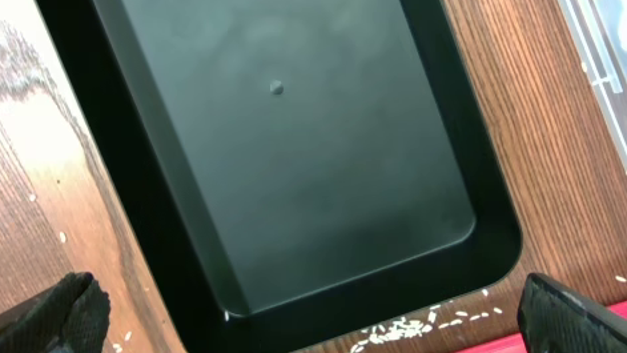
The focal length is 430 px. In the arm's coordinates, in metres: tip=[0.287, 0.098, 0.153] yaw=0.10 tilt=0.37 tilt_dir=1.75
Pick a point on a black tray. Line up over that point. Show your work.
Black tray: at (246, 17)
Going straight down, the gripper lands at: (321, 176)
Offset right in the image ≈ -0.045 m
Offset up in the image ≈ 0.093 m
Image right, in the arm's axes = (cos(yaw), sin(yaw)) = (cos(0.10), sin(0.10)) = (0.995, 0.100)
Image up, in the arm's axes = (-sin(yaw), cos(yaw)) = (-0.100, 0.995)
Move = offset right × image right + offset up × image up = -0.045 × (0.995, 0.100) + 0.093 × (-0.100, 0.995) = (-0.054, 0.088) m
Goal = tip + move = (0.287, 0.098) + (-0.054, 0.088) = (0.233, 0.186) m
Length of the move = √((-0.054)² + 0.088²) = 0.103 m
Lined up before moving (within 0.02 m)? 0.103 ≥ 0.02, so no
